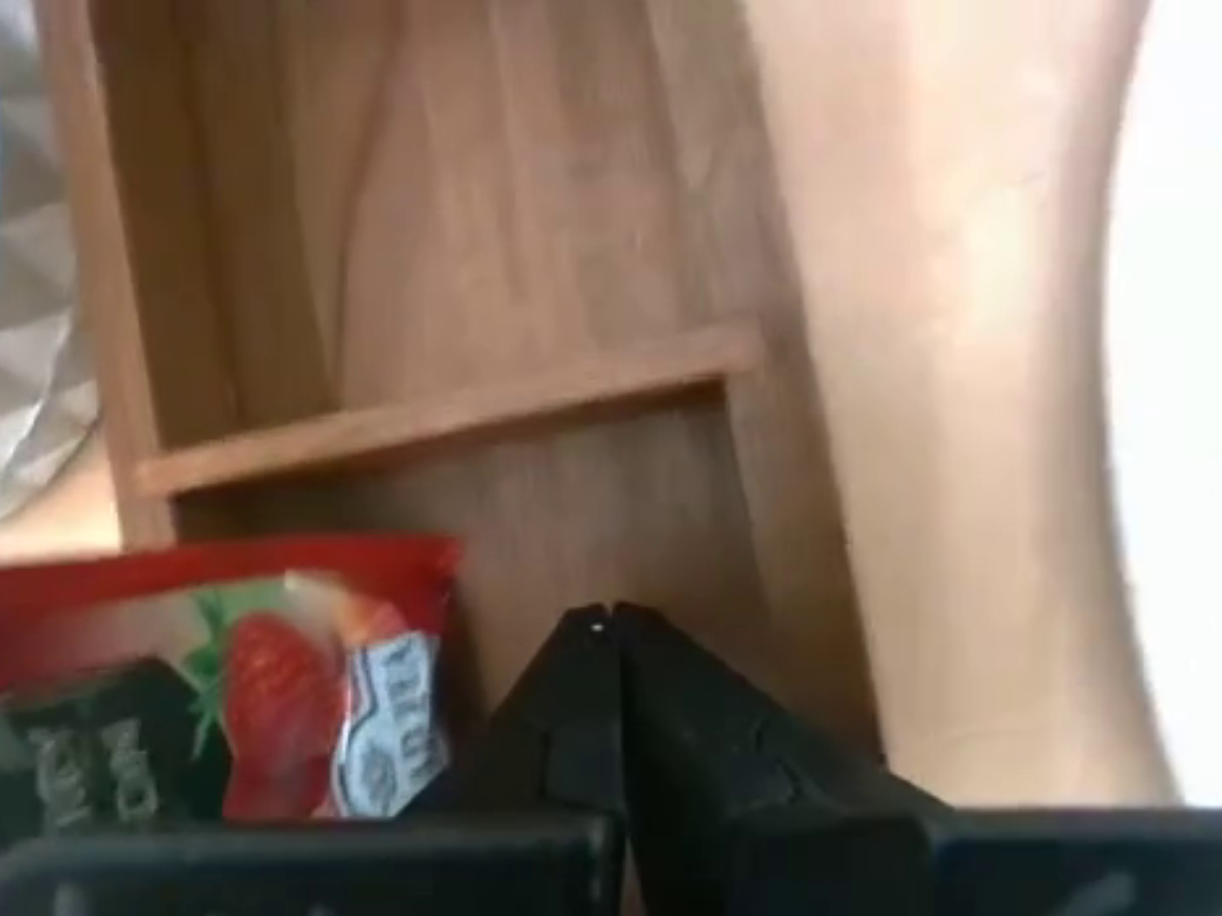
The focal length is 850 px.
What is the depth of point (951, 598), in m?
0.112
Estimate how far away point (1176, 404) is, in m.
0.102
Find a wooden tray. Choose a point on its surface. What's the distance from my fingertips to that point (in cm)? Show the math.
Where the fingertips would meet: pixel (600, 627), depth ≈ 11.0 cm
Wooden tray: pixel (438, 283), depth ≈ 12.7 cm
Ahead = object depth - fingertip depth = 12.7 - 11.0 = 1.7 cm
Right of the fingertips ≈ -2.3 cm
Down from the fingertips ≈ -4.8 cm
Straight-line distance = √(ahead² + right² + down²) = √(1.7² + (-2.3)² + (-4.8)²) = 5.6 cm
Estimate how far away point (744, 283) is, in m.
0.093
